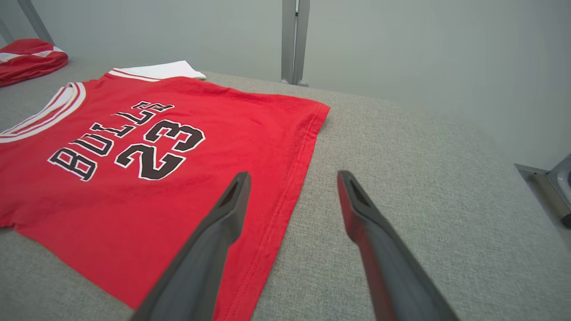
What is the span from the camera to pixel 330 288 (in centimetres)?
17.4

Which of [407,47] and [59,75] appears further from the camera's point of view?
[407,47]

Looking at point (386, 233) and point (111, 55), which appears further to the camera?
point (111, 55)

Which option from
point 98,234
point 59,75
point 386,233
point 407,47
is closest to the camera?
point 386,233

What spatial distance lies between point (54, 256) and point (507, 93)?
2.814 feet

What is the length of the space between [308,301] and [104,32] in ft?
3.15

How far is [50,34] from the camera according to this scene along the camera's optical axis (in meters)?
0.73

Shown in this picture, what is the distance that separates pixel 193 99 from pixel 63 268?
244 mm

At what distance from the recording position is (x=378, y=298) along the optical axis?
65mm

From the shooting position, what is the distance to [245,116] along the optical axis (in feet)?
1.02

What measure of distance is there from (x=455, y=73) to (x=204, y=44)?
689 millimetres

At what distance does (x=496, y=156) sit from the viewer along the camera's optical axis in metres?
0.30

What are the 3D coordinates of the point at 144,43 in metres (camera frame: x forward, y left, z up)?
(0.690, 0.451, 0.368)

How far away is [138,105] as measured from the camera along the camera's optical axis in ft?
1.04

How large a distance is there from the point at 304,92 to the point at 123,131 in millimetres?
275

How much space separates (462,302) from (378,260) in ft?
0.58

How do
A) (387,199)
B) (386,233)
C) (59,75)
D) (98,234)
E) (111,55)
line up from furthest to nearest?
(111,55) → (59,75) → (387,199) → (98,234) → (386,233)

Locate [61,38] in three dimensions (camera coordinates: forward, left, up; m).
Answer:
(0.736, 0.796, 0.426)

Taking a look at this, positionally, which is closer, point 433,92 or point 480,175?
point 480,175

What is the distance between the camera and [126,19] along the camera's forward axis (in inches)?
25.53

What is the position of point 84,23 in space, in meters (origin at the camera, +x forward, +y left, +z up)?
(0.685, 0.658, 0.440)

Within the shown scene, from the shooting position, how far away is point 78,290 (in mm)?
163

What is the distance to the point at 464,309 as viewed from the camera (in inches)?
6.64
